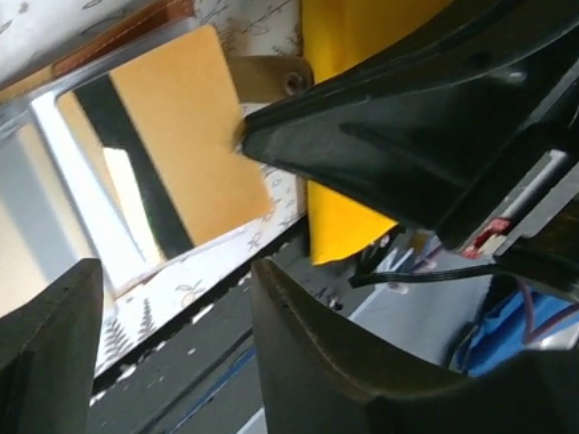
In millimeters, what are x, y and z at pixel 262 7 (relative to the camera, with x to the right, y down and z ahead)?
(-11, -88, 238)

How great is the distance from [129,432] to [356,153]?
177 millimetres

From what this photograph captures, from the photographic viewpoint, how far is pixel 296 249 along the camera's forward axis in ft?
1.131

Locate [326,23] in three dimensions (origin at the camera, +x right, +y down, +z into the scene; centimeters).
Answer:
(1.6, -8.5, 25.4)

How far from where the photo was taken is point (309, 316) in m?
0.103

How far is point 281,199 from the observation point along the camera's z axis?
31.0 centimetres

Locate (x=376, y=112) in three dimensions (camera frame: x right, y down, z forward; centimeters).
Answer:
(2.8, -3.5, 19.8)

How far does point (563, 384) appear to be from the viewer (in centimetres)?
3.7

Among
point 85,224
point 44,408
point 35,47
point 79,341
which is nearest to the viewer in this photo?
point 44,408

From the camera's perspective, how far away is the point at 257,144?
199 millimetres

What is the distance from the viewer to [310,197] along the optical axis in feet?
1.049

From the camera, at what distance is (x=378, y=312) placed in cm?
50.9

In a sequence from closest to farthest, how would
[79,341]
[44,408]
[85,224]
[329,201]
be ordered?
[44,408] < [79,341] < [85,224] < [329,201]

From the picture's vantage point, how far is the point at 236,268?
30.1cm

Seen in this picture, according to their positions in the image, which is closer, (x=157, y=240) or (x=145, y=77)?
(x=145, y=77)

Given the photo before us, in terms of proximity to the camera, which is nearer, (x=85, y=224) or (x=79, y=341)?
(x=79, y=341)

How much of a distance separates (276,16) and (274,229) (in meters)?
0.117

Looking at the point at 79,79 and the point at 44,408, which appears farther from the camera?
the point at 79,79

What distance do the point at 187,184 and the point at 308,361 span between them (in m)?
0.128

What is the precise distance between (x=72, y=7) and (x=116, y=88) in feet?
0.094

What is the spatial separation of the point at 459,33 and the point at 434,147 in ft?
0.126

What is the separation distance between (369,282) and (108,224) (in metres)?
0.252

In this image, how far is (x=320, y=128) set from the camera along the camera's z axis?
0.653ft
